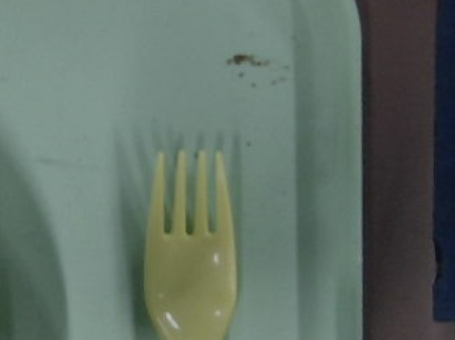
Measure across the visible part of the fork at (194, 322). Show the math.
Actual size: about 2.2 cm
Endpoints: (152, 322), (230, 322)
Size in pixels = 230 - 152 = 78 px
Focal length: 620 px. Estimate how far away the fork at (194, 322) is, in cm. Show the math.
Depth = focal length * actual size / size in pixels = 620 * 2.2 / 78 = 17.5 cm
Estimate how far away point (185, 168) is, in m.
0.172
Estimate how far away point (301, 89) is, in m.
0.170
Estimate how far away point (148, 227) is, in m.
0.171
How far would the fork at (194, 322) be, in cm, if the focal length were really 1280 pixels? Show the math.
Depth = focal length * actual size / size in pixels = 1280 * 2.2 / 78 = 36.1 cm
